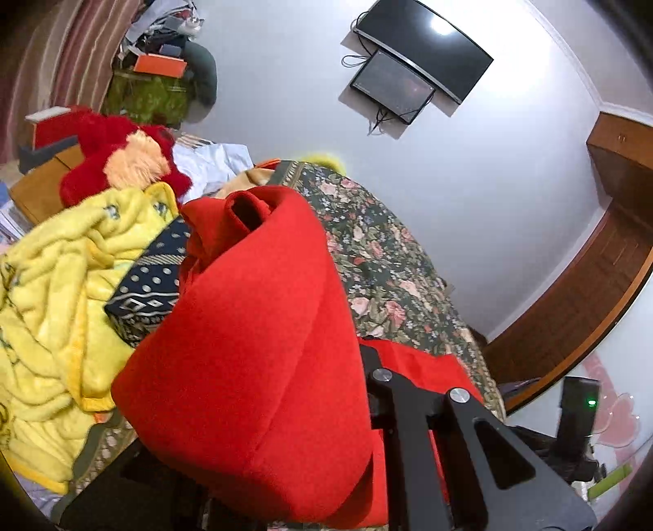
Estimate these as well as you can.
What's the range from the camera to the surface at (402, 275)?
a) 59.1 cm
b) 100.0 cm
a

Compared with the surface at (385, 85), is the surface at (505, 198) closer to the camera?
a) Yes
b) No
b

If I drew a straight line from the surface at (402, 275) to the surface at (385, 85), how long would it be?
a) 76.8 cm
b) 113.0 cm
b

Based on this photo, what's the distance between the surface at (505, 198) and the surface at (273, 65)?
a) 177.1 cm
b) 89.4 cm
a

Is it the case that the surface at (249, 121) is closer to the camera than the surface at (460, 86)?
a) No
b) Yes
a

